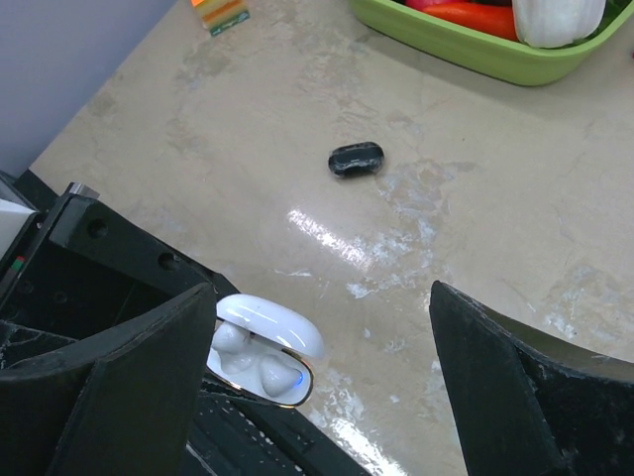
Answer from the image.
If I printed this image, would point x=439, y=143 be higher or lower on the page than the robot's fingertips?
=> higher
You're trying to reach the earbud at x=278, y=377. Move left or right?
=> left
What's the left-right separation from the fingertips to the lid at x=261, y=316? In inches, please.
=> left: 1
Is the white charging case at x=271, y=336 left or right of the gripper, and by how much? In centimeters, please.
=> left: 2
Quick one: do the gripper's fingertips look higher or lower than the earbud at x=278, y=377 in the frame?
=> higher
